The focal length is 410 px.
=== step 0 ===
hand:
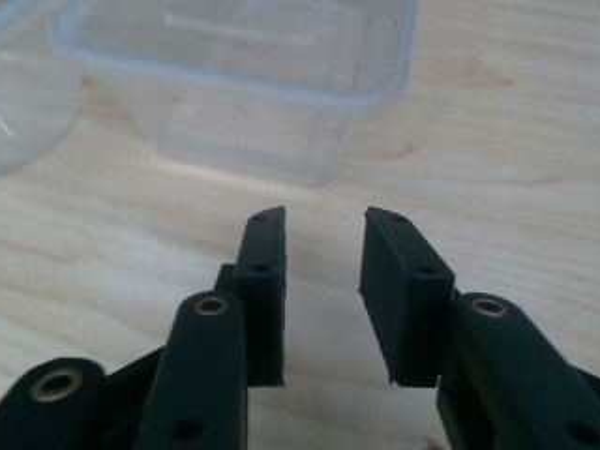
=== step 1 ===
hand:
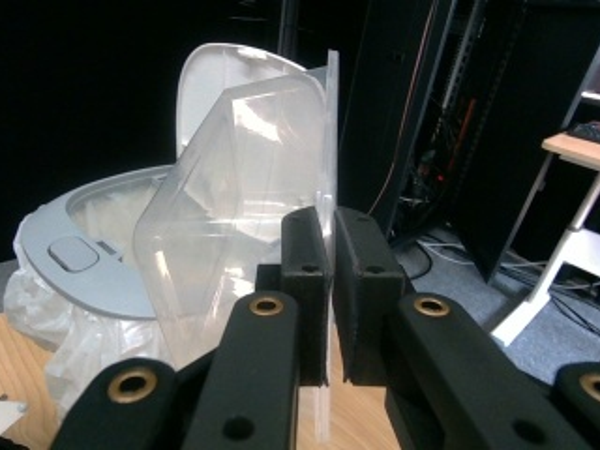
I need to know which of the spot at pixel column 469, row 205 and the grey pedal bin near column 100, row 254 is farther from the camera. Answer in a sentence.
In terms of distance to the camera, between the spot at pixel column 469, row 205 and the grey pedal bin near column 100, row 254 the larger belongs to the spot at pixel column 469, row 205.

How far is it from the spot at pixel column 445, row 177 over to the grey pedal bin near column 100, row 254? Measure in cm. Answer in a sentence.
The spot at pixel column 445, row 177 and the grey pedal bin near column 100, row 254 are 200.2 centimetres apart.

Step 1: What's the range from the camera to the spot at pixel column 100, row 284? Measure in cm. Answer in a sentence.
The distance between the lens and the spot at pixel column 100, row 284 is 23.9 centimetres.

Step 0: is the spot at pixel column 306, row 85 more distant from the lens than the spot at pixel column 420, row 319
Yes.

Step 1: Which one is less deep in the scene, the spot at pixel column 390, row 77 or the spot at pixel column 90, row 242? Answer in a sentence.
In the depth comparison of the spot at pixel column 390, row 77 and the spot at pixel column 90, row 242, the closer one is the spot at pixel column 90, row 242.

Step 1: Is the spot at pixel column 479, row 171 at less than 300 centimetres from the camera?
Yes.

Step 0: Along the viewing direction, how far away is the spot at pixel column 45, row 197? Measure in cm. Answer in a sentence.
The depth of the spot at pixel column 45, row 197 is 16.7 centimetres.

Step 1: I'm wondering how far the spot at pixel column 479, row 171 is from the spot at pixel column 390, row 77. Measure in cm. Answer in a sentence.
A string stretched from the spot at pixel column 390, row 77 to the spot at pixel column 479, row 171 would measure 75.4 centimetres.

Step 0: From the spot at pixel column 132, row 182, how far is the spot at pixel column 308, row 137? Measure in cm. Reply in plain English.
Straight-line distance, the spot at pixel column 132, row 182 to the spot at pixel column 308, row 137: 8.2 centimetres.

